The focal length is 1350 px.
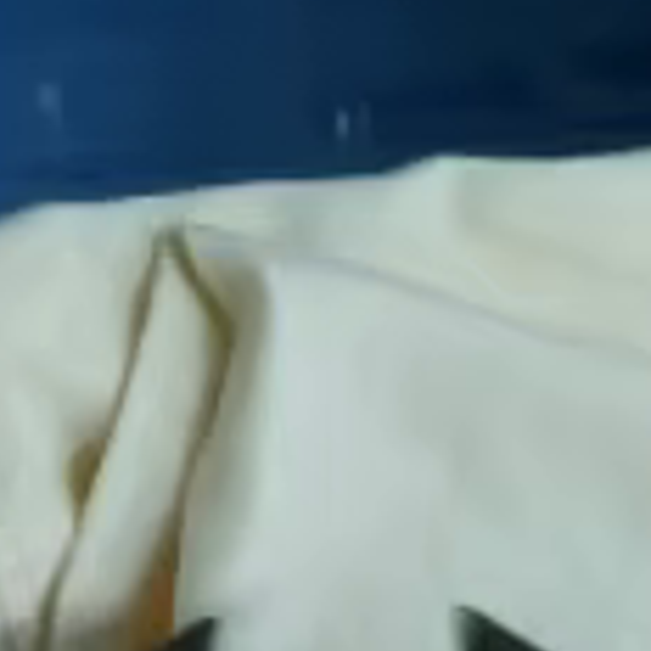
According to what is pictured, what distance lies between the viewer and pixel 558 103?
9.37 inches

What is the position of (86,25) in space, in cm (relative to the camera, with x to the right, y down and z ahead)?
(-3.3, -4.1, 18.9)

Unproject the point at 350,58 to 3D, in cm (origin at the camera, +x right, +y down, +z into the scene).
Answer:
(0.4, -4.1, 21.3)

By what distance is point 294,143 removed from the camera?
0.688 ft

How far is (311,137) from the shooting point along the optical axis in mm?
211

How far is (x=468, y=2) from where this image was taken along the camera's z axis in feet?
0.737

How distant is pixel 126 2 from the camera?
7.56 inches

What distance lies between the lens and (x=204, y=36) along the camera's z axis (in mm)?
199

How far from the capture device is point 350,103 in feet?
0.704

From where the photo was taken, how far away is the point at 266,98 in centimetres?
20.6

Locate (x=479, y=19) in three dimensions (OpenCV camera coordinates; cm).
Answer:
(2.5, -5.0, 22.6)

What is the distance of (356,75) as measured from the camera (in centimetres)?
21.4
